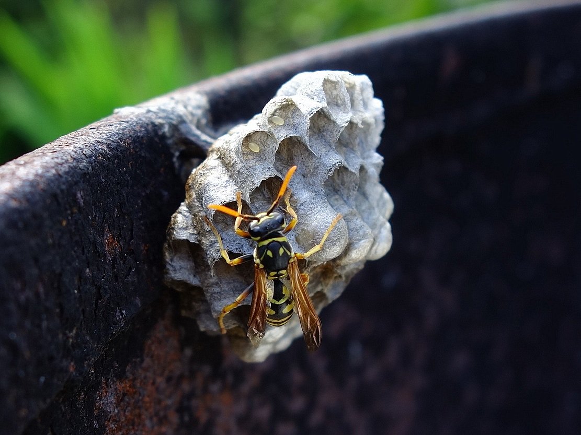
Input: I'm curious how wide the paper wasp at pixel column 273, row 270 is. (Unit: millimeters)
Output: 14 millimeters
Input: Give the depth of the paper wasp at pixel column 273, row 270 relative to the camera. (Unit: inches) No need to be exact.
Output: 5 inches
